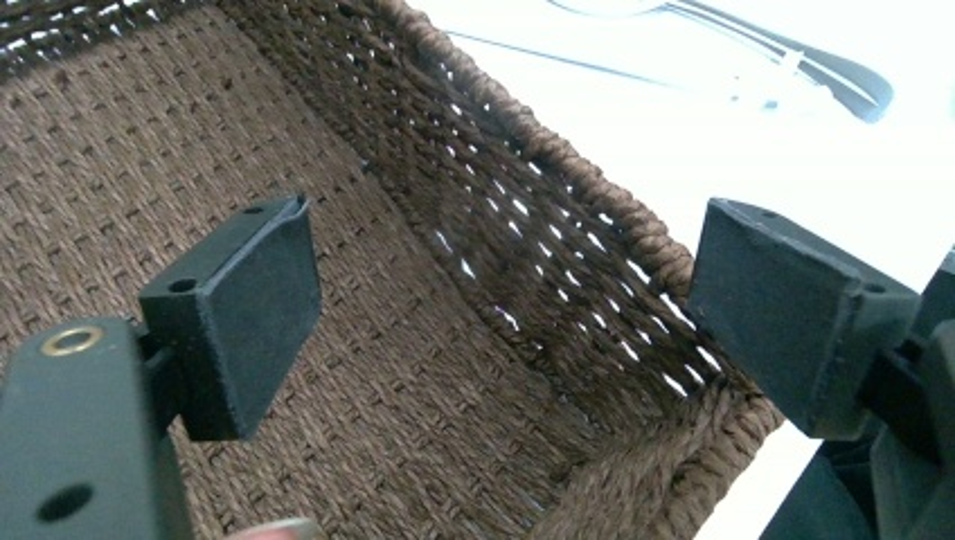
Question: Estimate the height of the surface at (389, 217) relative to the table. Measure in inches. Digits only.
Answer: 0.0

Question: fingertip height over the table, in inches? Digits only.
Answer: 5.1

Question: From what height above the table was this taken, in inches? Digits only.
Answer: 8.7

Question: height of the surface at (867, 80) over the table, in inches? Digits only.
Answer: 0.6

